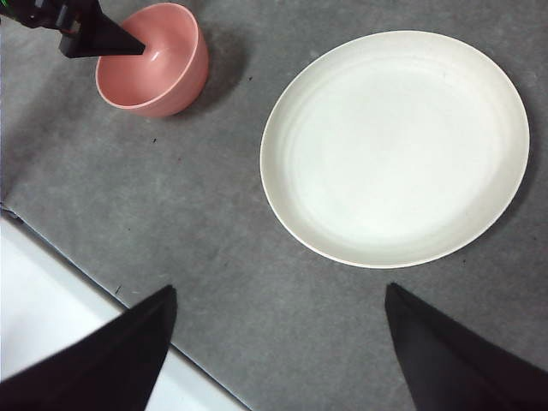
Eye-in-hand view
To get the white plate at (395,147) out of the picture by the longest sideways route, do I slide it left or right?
Left
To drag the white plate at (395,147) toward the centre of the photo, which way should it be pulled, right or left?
Left
